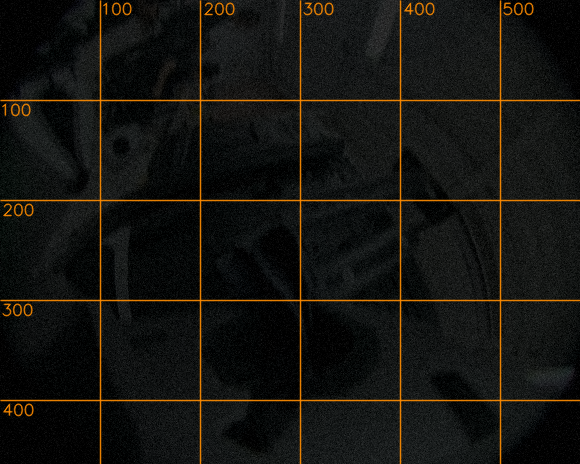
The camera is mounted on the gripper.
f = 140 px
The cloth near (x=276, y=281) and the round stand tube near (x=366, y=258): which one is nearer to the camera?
the cloth
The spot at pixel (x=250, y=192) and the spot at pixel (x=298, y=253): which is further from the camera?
the spot at pixel (x=250, y=192)
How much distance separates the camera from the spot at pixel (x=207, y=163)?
approx. 17.2cm
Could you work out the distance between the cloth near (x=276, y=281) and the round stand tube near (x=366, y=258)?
approx. 11.3cm
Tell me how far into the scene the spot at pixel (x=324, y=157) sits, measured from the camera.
approx. 23.6cm
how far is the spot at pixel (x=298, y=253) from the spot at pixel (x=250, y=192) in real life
approx. 23.7cm
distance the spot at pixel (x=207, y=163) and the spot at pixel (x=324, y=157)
approx. 19.9cm
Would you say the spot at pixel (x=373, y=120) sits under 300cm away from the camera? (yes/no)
yes
